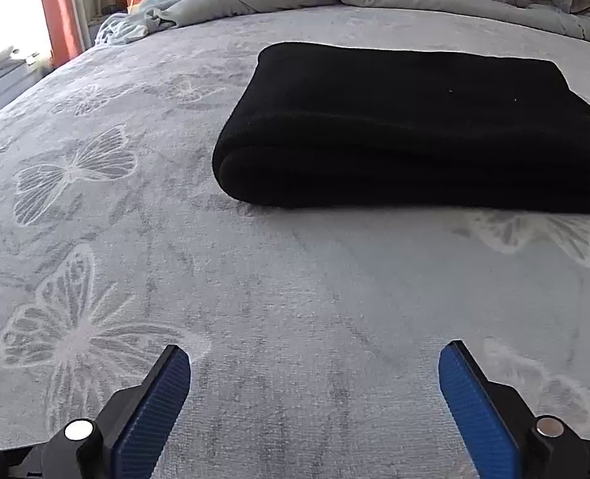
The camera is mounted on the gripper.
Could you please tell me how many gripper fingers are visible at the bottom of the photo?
There are two gripper fingers visible.

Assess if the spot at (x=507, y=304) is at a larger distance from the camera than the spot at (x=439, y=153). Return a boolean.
False

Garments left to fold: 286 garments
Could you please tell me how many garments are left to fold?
There are 286 garments left to fold.

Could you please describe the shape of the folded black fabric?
The folded black fabric is roughly rectangular.

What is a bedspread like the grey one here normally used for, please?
It is normally used to cover a bed.

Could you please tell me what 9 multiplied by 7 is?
9 multiplied by 7 is 63.

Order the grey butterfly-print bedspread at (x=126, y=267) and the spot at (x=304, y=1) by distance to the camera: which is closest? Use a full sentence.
Of the grey butterfly-print bedspread at (x=126, y=267) and the spot at (x=304, y=1), the one in front from the camera's view is the grey butterfly-print bedspread at (x=126, y=267).

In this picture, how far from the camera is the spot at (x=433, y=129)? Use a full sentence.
Along the camera's viewing axis, the spot at (x=433, y=129) is 196 mm out.

